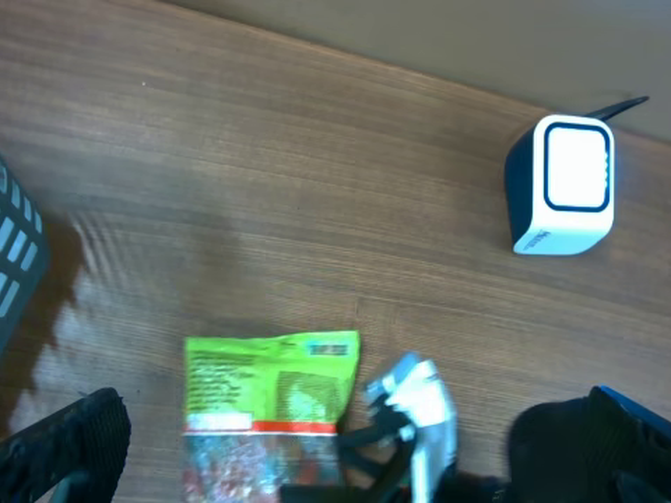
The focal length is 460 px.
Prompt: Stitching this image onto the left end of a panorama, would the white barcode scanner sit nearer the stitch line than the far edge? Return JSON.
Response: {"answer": "yes"}

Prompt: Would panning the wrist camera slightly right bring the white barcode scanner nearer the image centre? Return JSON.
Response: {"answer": "yes"}

